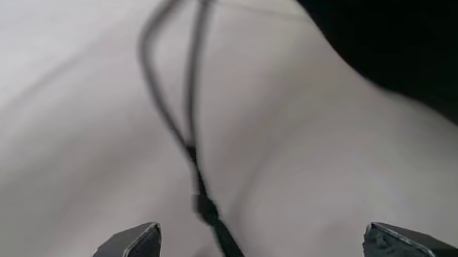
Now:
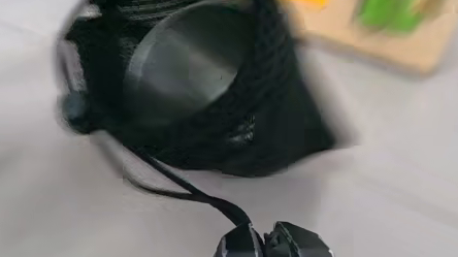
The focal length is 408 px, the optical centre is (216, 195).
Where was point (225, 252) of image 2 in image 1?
on the gripper
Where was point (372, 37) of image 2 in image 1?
out of view
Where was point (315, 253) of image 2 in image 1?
on the gripper
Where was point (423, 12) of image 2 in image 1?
out of view
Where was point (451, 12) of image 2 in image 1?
out of view
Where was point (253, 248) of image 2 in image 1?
on the gripper
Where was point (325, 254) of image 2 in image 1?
on the gripper
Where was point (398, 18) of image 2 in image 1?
out of view
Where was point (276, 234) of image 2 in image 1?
on the gripper
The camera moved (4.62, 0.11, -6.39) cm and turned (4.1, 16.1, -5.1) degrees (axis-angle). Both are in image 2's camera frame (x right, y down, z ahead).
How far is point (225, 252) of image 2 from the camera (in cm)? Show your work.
In image 1: it moves with the camera, so can't triangulate
Depth by eye ≈ 7.8 cm
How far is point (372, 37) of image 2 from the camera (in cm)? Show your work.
In image 1: out of view, so can't triangulate
Depth by eye ≈ 33.0 cm
